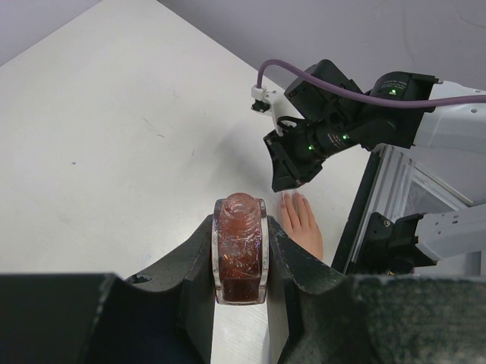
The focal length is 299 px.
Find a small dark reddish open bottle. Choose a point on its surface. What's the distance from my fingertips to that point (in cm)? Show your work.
Where the fingertips would meet: at (241, 221), depth ≈ 14.9 cm
Small dark reddish open bottle: at (240, 245), depth ≈ 11.1 cm
Forward = object depth - fingertip depth = 11.1 - 14.9 = -3.8 cm
Right of the fingertips ≈ 0.0 cm
Down from the fingertips ≈ 0.5 cm
Distance = √(forward² + right² + down²) = √((-3.8)² + 0.0² + 0.5²) = 3.8 cm
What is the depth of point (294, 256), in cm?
9.3
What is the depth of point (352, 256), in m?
0.605
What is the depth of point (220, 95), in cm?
63.9
